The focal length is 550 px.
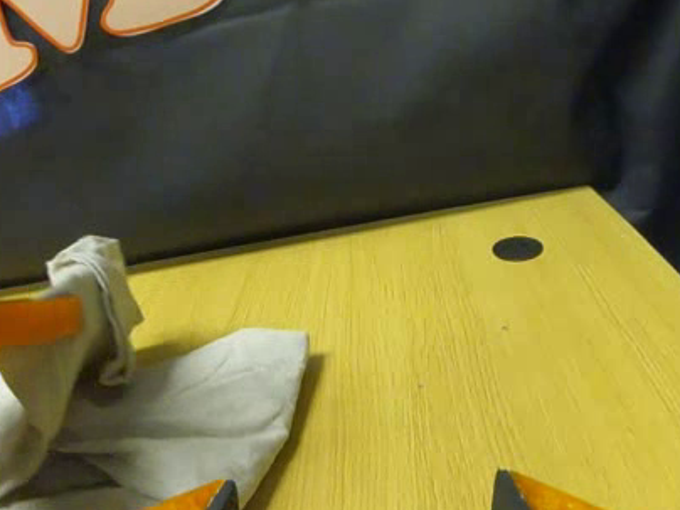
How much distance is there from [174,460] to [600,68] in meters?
0.657

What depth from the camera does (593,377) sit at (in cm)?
37.2

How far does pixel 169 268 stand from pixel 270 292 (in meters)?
0.209

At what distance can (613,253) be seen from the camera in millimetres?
522

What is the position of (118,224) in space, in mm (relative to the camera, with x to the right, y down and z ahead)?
(-317, -50, 730)

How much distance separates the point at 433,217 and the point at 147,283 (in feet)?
1.325

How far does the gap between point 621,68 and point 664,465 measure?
546mm

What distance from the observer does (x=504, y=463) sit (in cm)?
32.2

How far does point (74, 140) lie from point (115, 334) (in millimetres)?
393

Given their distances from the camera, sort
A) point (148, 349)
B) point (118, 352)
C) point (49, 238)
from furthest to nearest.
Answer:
point (49, 238) > point (148, 349) > point (118, 352)

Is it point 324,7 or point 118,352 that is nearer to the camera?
point 118,352

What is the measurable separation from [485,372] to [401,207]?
1.144ft

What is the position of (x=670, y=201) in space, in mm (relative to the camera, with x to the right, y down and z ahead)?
(467, -89, 662)

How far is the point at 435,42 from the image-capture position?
22.85 inches

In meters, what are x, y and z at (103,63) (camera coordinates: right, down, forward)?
(-0.299, -0.275, 0.598)

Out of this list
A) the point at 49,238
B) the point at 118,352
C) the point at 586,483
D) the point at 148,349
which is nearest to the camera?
the point at 586,483

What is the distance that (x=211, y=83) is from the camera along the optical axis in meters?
0.622

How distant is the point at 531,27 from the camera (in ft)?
1.829

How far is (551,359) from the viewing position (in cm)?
40.6

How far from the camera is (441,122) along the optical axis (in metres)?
0.633

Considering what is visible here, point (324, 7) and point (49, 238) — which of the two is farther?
point (49, 238)

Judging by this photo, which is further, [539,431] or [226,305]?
[226,305]

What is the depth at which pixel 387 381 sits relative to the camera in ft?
1.420
